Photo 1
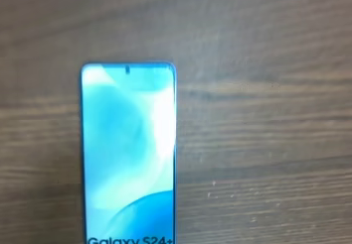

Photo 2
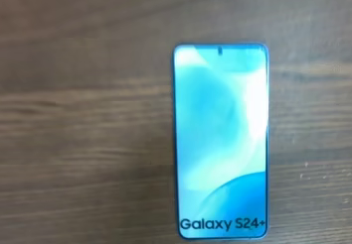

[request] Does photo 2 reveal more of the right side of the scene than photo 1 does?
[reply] no
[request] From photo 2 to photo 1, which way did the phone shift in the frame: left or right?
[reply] left
